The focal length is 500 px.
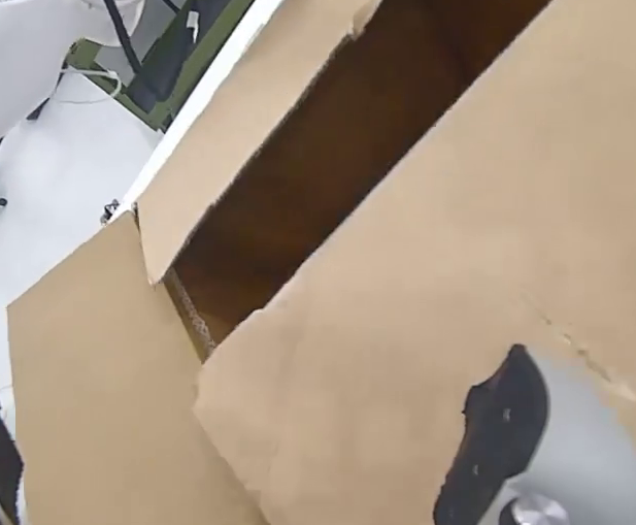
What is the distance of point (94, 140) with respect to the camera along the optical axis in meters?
2.346

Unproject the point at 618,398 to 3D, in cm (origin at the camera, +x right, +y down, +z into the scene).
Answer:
(8.2, 3.7, 13.6)

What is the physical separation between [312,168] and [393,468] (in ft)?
0.835

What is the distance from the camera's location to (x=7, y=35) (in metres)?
0.340

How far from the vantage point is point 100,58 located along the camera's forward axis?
5.643 feet

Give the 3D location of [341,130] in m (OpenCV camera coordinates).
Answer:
(0.013, -0.090, 0.366)

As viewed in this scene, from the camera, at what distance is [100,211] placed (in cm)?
206.3

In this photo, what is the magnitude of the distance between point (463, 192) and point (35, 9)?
0.323 meters

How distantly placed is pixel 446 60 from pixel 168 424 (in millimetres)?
304

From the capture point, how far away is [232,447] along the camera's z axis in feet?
0.618

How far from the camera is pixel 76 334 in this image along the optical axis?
30.0 cm

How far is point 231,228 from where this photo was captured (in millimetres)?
361

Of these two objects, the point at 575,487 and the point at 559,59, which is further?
the point at 559,59

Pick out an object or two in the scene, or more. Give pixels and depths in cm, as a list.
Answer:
- box (539,139): 17.7 cm

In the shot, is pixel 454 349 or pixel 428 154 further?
pixel 428 154

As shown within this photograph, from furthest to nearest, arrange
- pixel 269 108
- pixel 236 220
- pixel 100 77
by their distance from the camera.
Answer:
pixel 100 77, pixel 236 220, pixel 269 108

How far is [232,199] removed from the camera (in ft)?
1.149
